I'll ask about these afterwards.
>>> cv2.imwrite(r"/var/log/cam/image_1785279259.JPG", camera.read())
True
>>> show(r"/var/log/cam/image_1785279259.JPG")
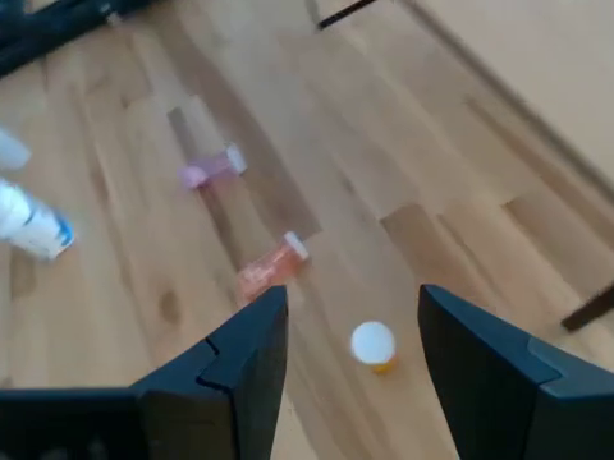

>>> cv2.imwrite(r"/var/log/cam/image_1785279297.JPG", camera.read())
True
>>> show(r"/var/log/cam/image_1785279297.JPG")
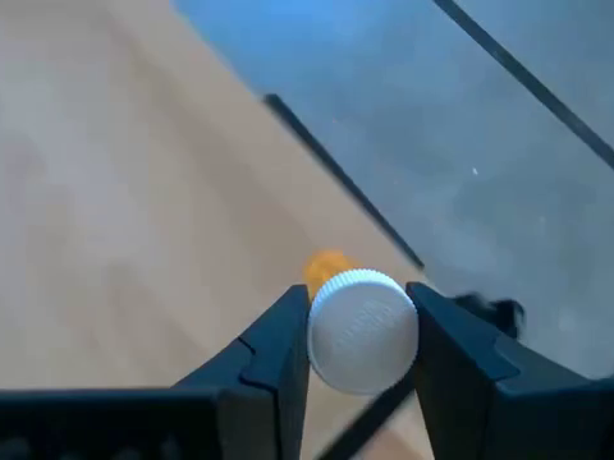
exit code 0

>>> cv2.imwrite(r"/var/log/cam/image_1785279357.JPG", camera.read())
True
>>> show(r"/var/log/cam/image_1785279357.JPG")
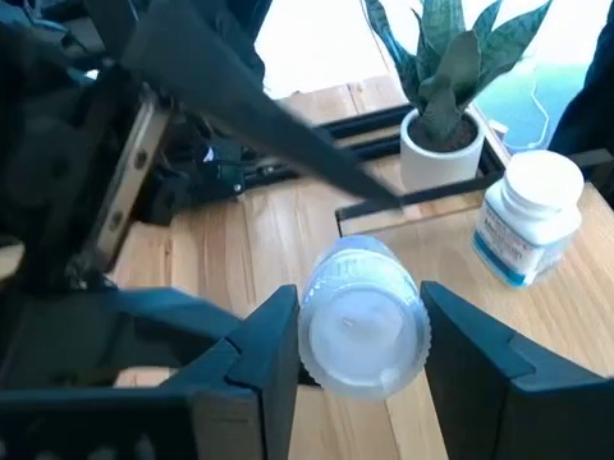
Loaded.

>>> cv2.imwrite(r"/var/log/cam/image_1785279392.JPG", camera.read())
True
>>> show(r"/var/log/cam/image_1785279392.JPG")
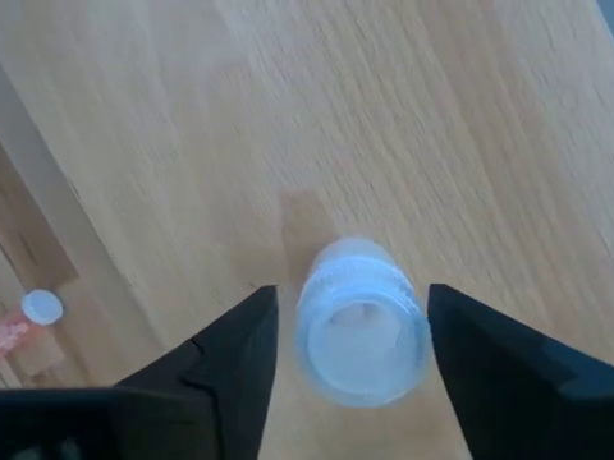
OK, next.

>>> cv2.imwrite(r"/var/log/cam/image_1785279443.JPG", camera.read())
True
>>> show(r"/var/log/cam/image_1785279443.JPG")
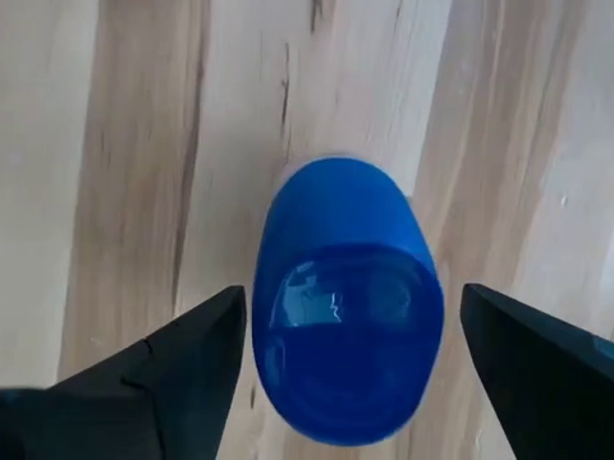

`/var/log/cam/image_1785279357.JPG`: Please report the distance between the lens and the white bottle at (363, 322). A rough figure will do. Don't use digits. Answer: nine centimetres
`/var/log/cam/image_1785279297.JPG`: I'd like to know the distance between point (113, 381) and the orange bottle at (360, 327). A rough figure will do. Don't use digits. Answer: sixteen centimetres
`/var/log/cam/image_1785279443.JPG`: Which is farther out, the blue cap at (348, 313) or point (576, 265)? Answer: point (576, 265)
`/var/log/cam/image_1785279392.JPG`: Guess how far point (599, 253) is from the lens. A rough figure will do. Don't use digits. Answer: fifteen centimetres
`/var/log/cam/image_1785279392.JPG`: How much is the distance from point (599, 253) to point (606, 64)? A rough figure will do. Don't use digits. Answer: seven centimetres
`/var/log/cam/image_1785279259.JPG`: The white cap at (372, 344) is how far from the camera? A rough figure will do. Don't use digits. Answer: twenty-five centimetres
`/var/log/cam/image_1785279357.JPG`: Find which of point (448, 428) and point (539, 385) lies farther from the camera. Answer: point (448, 428)
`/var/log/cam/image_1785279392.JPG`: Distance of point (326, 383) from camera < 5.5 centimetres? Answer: no
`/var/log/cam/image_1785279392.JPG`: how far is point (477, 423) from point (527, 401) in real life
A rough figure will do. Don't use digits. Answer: two centimetres
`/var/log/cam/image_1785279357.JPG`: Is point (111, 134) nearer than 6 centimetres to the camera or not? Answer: no
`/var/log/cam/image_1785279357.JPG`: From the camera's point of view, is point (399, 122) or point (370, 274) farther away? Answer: point (399, 122)
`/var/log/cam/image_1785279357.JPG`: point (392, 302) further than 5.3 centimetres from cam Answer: yes
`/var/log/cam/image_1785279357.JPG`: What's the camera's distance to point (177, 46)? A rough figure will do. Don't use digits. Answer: twelve centimetres
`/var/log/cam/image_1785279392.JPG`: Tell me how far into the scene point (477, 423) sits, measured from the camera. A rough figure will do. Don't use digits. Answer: eight centimetres
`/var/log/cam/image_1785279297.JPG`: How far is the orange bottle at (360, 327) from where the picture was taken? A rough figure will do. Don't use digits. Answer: nine centimetres
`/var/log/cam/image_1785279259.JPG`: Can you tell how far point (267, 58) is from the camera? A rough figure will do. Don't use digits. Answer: forty-seven centimetres
